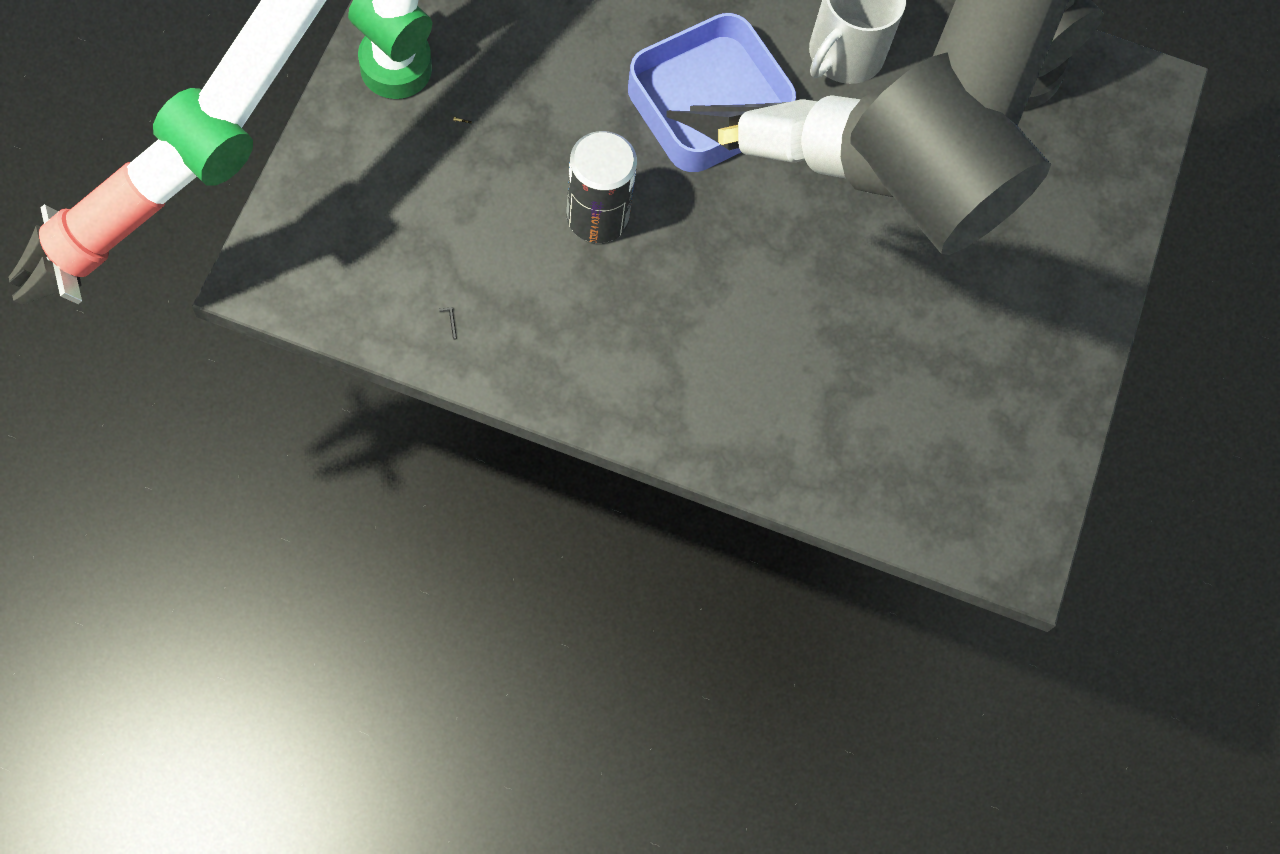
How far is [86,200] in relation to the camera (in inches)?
56.46

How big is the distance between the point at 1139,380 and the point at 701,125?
4.178 feet

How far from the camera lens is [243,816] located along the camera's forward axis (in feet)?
6.74

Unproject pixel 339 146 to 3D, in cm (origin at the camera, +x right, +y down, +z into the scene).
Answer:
(-31.7, -29.6, 170.6)

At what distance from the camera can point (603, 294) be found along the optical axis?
1.67 metres

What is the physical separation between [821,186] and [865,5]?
0.714 ft

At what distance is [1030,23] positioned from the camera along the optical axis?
3.734 feet

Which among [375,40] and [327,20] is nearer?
[375,40]

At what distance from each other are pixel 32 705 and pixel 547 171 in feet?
3.28

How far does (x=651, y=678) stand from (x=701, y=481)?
24.38 inches

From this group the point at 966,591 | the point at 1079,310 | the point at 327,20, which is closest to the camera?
the point at 966,591

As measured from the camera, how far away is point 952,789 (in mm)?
2132

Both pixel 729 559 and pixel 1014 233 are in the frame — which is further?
pixel 729 559

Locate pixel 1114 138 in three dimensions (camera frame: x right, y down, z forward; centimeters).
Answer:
(52.2, -31.8, 178.1)

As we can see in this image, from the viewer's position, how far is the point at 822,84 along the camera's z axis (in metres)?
1.78

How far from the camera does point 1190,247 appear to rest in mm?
2448

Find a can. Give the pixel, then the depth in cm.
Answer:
(600, 186), 157.6 cm

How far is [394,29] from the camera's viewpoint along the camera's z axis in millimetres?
1625
